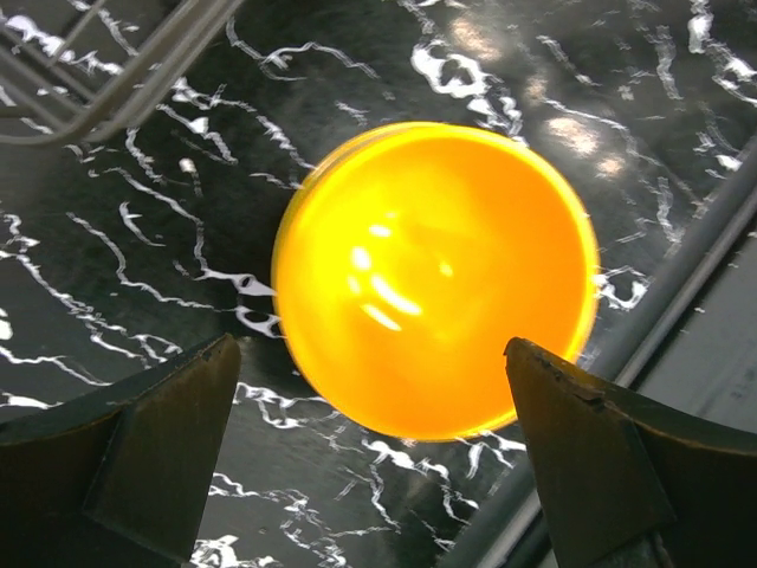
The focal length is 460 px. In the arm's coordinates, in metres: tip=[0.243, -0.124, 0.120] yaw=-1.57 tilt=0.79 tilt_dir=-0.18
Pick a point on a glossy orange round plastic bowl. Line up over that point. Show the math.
Glossy orange round plastic bowl: pixel (434, 243)
Going straight down, the gripper lands at: (359, 329)
Offset right in the image ≈ 0.031 m
Offset up in the image ≈ 0.034 m
Image right, in the arm's axes = (cos(yaw), sin(yaw)) = (cos(-1.57), sin(-1.57)) = (0.001, -1.000)
Image up, in the arm's axes = (-sin(yaw), cos(yaw)) = (1.000, 0.001)
Move = offset right × image right + offset up × image up = 0.031 × (0.001, -1.000) + 0.034 × (1.000, 0.001) = (0.034, -0.031) m
Target = tip + move = (0.243, -0.124) + (0.034, -0.031) = (0.277, -0.155) m
Distance to move = √(0.034² + (-0.031)²) = 0.046 m
Lined up already (within 0.02 m)? 0.046 ≥ 0.02, so no
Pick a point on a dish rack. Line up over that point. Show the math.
Dish rack: pixel (51, 91)
Going straight down, the gripper lands at: (359, 329)
Offset right in the image ≈ -0.139 m
Offset up in the image ≈ 0.104 m
Image right, in the arm's axes = (cos(yaw), sin(yaw)) = (cos(-1.57), sin(-1.57)) = (0.001, -1.000)
Image up, in the arm's axes = (-sin(yaw), cos(yaw)) = (1.000, 0.001)
Move = offset right × image right + offset up × image up = -0.139 × (0.001, -1.000) + 0.104 × (1.000, 0.001) = (0.104, 0.139) m
Target = tip + move = (0.243, -0.124) + (0.104, 0.139) = (0.347, 0.015) m
Distance to move = √(0.104² + 0.139²) = 0.174 m
Lined up already (within 0.02 m)? 0.174 ≥ 0.02, so no
